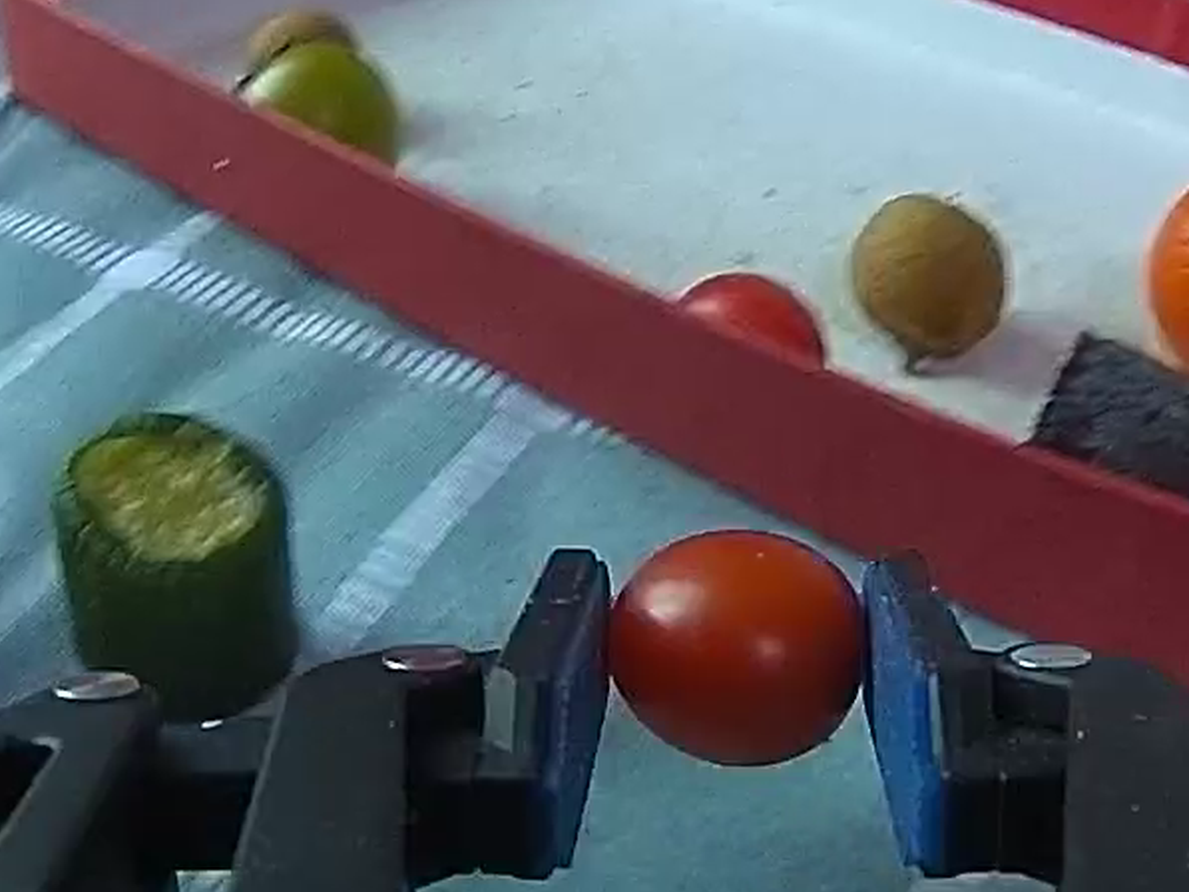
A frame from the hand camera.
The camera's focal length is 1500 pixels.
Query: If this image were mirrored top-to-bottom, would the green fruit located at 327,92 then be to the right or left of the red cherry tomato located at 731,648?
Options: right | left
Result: left
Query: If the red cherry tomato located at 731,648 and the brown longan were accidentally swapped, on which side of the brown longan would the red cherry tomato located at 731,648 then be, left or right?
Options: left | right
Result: right
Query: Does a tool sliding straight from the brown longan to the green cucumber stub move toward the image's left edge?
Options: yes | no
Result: yes
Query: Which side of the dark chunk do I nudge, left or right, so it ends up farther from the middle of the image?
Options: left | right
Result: left
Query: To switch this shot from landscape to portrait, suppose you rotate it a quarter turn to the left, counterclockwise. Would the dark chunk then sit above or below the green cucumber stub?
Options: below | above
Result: above
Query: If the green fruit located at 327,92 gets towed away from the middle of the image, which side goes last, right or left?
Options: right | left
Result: right
